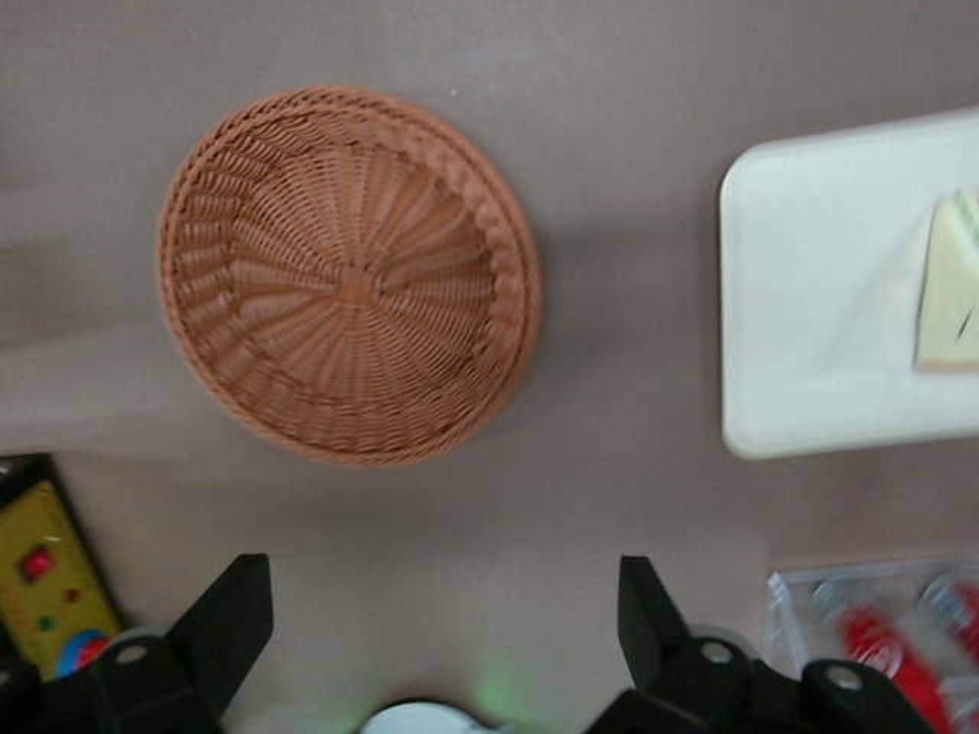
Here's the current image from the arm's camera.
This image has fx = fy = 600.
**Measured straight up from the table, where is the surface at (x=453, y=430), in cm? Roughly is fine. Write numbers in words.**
six centimetres

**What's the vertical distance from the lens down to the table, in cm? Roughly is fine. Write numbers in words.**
forty-nine centimetres

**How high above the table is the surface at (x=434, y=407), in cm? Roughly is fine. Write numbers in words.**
three centimetres

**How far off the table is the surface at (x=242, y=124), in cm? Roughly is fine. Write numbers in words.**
six centimetres

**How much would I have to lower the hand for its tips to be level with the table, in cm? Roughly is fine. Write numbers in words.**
thirty-six centimetres

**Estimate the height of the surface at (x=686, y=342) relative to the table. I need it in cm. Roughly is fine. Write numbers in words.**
zero centimetres

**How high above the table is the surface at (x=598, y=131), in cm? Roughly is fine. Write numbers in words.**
zero centimetres

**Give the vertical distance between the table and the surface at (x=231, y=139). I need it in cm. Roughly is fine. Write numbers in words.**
five centimetres

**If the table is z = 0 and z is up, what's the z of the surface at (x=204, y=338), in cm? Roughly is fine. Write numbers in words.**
four centimetres

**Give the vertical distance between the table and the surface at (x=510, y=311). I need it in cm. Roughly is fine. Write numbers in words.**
four centimetres

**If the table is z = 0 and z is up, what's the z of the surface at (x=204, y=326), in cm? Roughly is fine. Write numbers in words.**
four centimetres

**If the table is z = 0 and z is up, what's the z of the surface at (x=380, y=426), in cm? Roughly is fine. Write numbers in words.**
three centimetres

